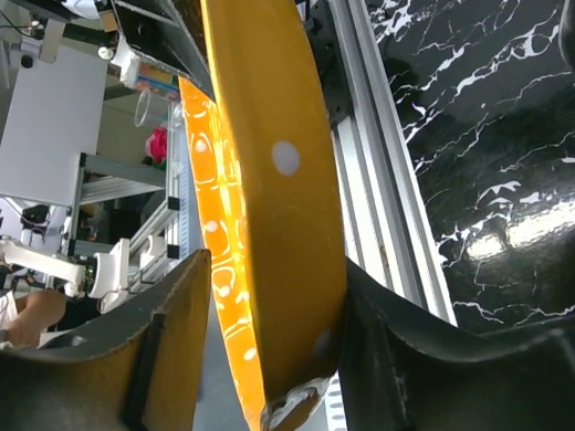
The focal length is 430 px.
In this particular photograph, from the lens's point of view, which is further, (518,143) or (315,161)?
(518,143)

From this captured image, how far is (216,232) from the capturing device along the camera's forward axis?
0.836 ft

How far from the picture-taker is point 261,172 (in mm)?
84

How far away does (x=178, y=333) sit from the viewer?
9.6 centimetres

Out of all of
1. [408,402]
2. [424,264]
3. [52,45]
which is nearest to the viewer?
[408,402]

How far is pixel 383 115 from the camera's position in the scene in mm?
463

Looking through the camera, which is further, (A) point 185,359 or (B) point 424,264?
(B) point 424,264

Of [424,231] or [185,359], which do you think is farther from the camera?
[424,231]

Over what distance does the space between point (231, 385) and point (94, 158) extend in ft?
6.752

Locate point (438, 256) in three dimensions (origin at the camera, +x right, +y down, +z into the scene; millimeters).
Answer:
(131, 36, 381)

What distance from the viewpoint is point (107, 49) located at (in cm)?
135.1

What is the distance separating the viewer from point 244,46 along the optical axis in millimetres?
87

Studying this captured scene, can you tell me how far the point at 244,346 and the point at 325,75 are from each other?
417mm

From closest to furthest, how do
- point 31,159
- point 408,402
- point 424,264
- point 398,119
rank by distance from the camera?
point 408,402
point 424,264
point 398,119
point 31,159

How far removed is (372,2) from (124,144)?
2.507m

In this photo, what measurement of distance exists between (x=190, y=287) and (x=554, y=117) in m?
0.320

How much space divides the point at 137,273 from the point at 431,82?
809mm

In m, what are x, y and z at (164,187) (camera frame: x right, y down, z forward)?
(-0.732, -0.168, 2.543)

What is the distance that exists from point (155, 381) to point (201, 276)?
49 mm

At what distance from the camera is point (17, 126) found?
7.206 ft

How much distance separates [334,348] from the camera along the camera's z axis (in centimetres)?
10.5

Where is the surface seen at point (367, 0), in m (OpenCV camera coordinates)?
(0.097, -0.261, 0.517)

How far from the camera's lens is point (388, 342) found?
7.4 cm
